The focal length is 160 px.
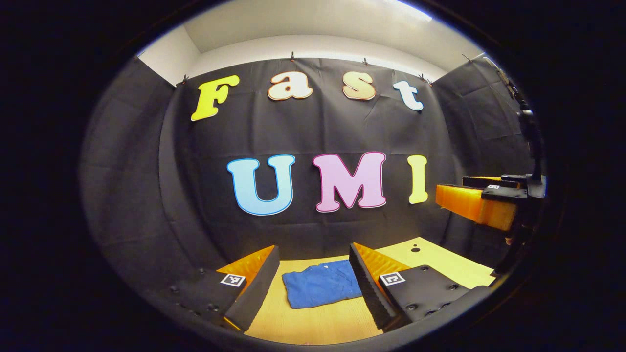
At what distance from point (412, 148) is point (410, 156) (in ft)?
0.201

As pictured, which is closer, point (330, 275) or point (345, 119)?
point (330, 275)

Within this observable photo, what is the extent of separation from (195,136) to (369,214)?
109.0 cm

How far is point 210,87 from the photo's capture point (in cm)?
66.9

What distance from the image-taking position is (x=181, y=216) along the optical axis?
656mm

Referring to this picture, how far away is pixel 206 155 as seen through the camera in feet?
2.280

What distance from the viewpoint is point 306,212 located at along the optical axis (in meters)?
0.750

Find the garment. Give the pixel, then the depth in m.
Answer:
[320, 289], 0.547 m

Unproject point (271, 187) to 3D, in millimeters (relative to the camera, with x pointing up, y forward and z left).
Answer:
(-41, 730, 197)

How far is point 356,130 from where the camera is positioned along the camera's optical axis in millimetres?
737

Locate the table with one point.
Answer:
(440, 259)

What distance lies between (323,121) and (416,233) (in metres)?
0.958

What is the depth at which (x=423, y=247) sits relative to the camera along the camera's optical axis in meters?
0.705

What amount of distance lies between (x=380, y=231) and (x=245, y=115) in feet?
3.340

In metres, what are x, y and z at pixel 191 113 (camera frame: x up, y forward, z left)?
(0.468, 0.668, 0.753)

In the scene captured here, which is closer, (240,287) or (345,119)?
(240,287)

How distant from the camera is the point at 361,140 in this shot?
0.739 m

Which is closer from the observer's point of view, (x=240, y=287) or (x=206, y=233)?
(x=240, y=287)

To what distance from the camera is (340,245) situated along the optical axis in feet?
2.534
